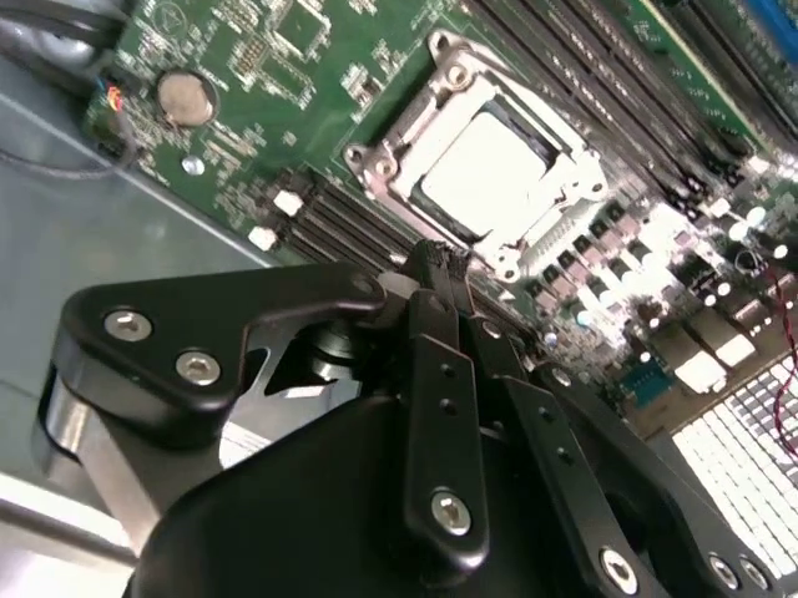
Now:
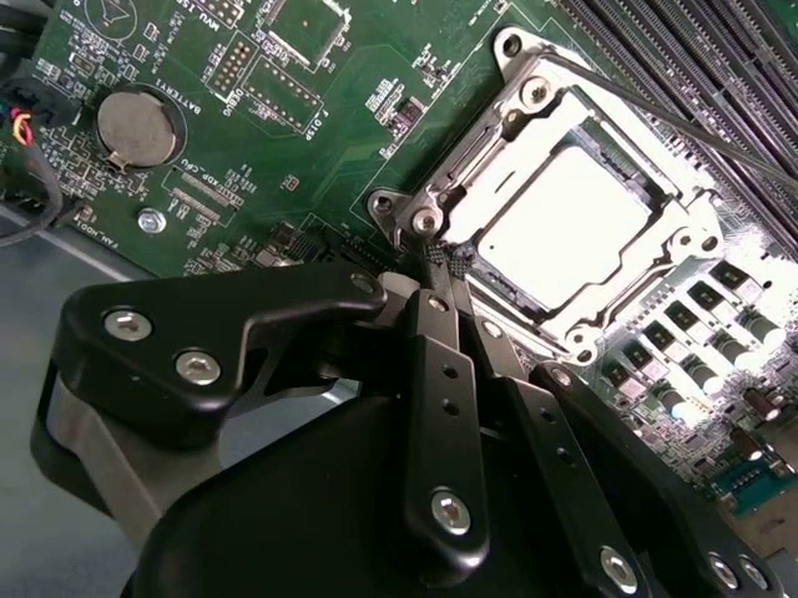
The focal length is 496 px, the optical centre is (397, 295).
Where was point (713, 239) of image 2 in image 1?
[600, 185]
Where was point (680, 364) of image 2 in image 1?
[585, 283]
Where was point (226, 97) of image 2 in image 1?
[246, 79]
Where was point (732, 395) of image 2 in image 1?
[628, 310]
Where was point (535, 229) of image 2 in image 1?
[463, 174]
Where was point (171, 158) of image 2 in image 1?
[207, 121]
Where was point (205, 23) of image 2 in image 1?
[232, 28]
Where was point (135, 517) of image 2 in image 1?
on the gripper
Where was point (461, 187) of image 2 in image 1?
[409, 143]
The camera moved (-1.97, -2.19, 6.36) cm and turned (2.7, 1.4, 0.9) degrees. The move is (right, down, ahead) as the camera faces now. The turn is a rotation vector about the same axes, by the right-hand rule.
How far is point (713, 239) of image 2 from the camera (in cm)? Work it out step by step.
Same point in image 1: (600, 185)
Lens distortion: small
With the camera's turn undone = (600, 185) rotated by (-2.7, -1.4, -0.9) degrees = (583, 207)
Disparity in x = 583 - 713 = -130 px
Pixels from centre = 583 - 397 = 186 px
Depth = (focal length * move right - pixels from centre * move ahead) / disparity = (496 * (-1.97) - 186 * 6.36) / (-130) = (-977.12 - 1182.96) / (-130) = -2160.08 / (-130) = 16.6 cm
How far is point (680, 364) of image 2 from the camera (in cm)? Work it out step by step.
Same point in image 1: (585, 283)
Lens distortion: small
With the camera's turn undone = (585, 283) rotated by (-2.7, -1.4, -0.9) degrees = (571, 304)
Disparity in x = 571 - 680 = -109 px
Pixels from centre = 571 - 397 = 174 px
Depth = (focal length * move right - pixels from centre * move ahead) / disparity = (496 * (-1.97) - 174 * 6.36) / (-109) = (-977.12 - 1106.64) / (-109) = -2083.76 / (-109) = 19.1 cm
